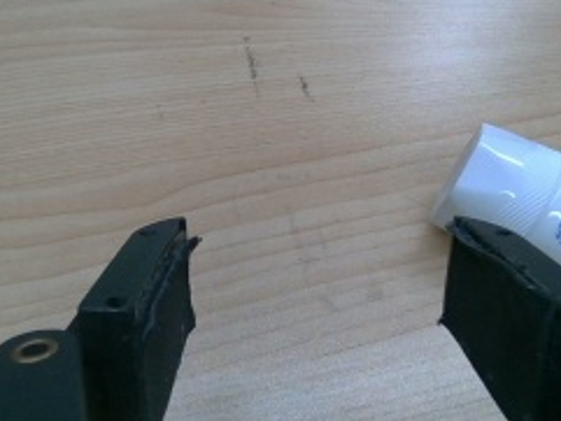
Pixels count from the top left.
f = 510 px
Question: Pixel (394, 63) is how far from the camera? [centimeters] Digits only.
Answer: 23.6

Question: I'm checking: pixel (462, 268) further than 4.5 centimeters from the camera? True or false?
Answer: true

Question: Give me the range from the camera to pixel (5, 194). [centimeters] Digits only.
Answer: 18.9

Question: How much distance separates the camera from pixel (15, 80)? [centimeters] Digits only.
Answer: 22.5

